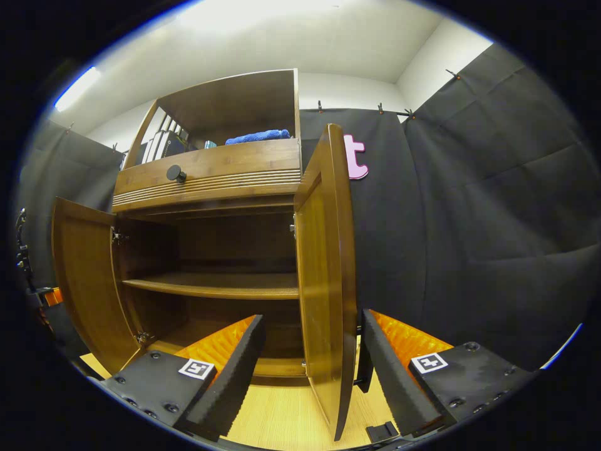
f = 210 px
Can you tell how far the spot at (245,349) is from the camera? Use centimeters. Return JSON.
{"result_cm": 9.1}

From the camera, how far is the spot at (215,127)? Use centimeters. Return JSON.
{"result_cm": 73.7}

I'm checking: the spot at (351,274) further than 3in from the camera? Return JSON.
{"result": true}

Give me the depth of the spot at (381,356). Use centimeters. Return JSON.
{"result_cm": 8.0}

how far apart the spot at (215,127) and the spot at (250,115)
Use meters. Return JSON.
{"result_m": 0.187}

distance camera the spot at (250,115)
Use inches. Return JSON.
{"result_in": 26.6}

